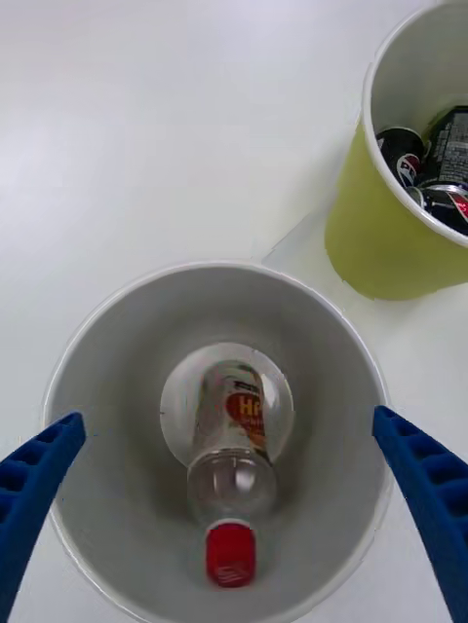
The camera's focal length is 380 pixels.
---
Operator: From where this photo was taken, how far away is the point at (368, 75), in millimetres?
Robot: 265
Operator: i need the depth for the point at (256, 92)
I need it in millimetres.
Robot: 518
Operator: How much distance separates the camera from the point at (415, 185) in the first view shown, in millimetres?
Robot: 358
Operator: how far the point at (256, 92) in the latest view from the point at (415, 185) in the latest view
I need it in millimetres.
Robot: 278
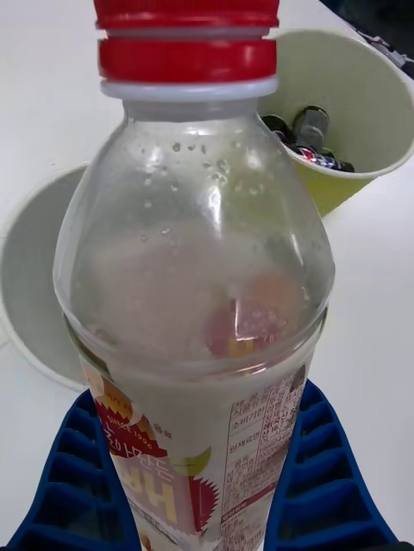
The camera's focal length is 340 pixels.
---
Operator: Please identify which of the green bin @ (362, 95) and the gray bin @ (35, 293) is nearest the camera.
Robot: gray bin
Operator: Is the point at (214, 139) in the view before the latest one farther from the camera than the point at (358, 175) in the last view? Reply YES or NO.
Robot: YES
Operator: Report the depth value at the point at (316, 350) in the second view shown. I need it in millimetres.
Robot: 510
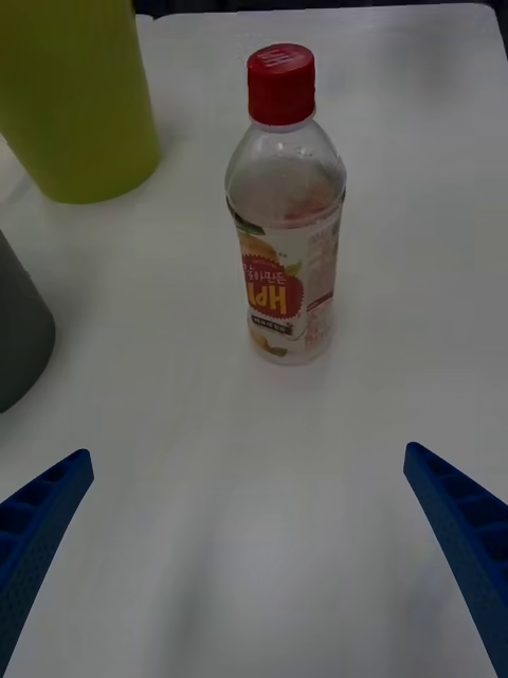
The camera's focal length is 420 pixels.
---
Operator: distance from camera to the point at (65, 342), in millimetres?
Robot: 368
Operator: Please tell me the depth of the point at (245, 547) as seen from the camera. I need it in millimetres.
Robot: 262
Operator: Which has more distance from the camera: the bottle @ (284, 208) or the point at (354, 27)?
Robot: point at (354, 27)
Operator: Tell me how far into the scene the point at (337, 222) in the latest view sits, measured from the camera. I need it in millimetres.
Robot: 235
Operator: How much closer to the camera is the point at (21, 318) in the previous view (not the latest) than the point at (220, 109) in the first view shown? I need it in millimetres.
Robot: 247
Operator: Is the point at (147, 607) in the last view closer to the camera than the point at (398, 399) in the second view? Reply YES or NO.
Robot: YES
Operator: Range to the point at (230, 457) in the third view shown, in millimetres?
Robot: 295
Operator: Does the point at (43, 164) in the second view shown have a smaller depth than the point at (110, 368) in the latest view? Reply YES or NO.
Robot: NO
